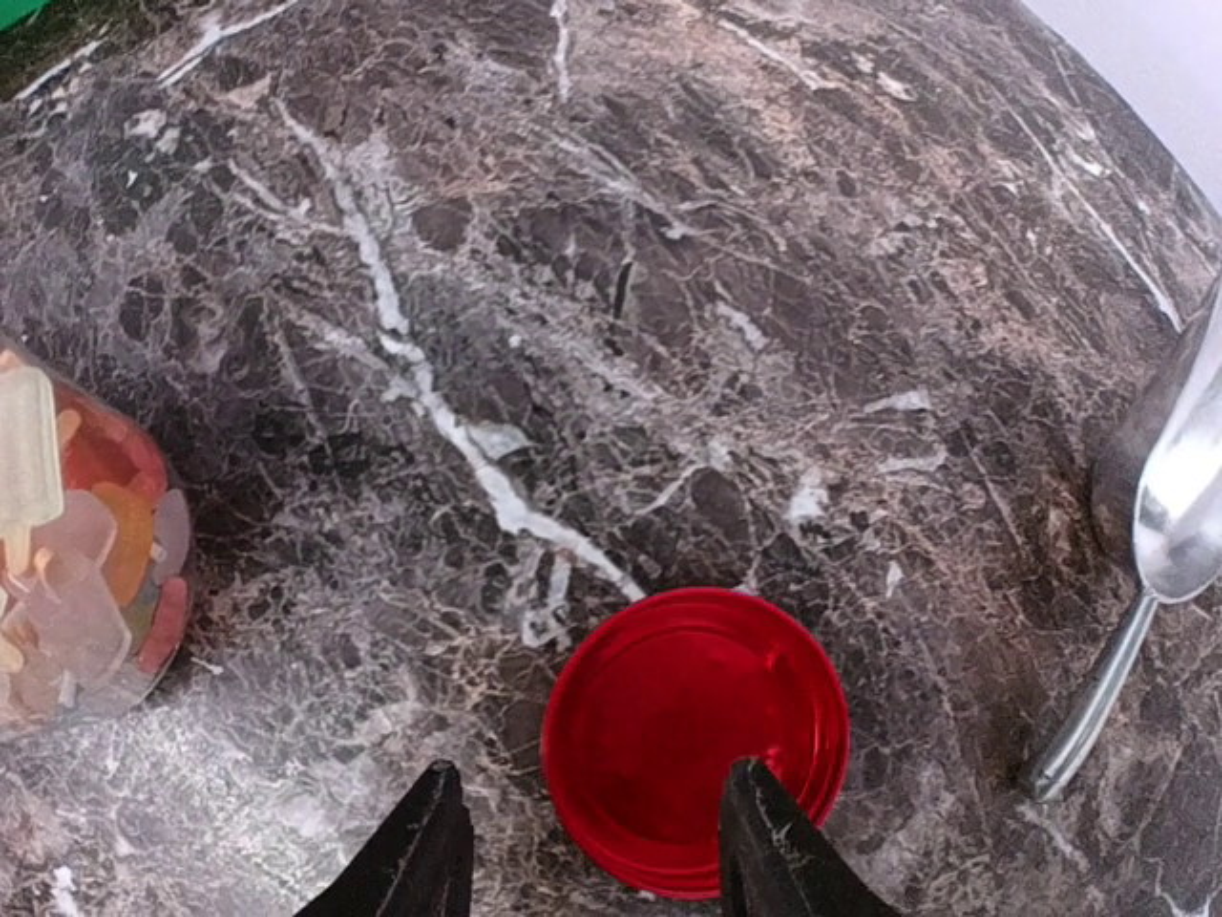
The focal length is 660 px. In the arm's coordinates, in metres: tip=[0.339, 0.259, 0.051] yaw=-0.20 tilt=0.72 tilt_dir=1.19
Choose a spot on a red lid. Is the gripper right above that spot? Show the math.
Red lid: at (701, 679)
Spot straight below the gripper: (571, 756)
Error right in the image ≈ 0.027 m
Error up in the image ≈ 0.016 m
Image right, in the arm's axes = (cos(yaw), sin(yaw)) = (cos(-0.20), sin(-0.20)) = (0.980, -0.199)
Image up, in the arm's axes = (-sin(yaw), cos(yaw)) = (0.199, 0.980)
Move = error right × image right + error up × image up = 0.027 × (0.980, -0.199) + 0.016 × (0.199, 0.980) = (0.030, 0.010) m
New position = tip + move = (0.339, 0.259) + (0.030, 0.010) = (0.369, 0.269) m
Distance to move = √(0.030² + 0.010²) = 0.032 m
Lined up (within 0.02 m)? 0.032 ≥ 0.02, so no
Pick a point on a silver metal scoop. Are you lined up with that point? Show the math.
Silver metal scoop: at (1156, 488)
Spot straight below the gripper: (571, 756)
Error right in the image ≈ 0.154 m
Error up in the image ≈ 0.052 m
Image right, in the arm's axes = (cos(yaw), sin(yaw)) = (cos(-0.20), sin(-0.20)) = (0.980, -0.199)
Image up, in the arm's axes = (-sin(yaw), cos(yaw)) = (0.199, 0.980)
Move = error right × image right + error up × image up = 0.154 × (0.980, -0.199) + 0.052 × (0.199, 0.980) = (0.161, 0.020) m
New position = tip + move = (0.339, 0.259) + (0.161, 0.020) = (0.500, 0.279) m
Distance to move = √(0.161² + 0.020²) = 0.162 m
Lined up (within 0.02 m)? 0.162 ≥ 0.02, so no
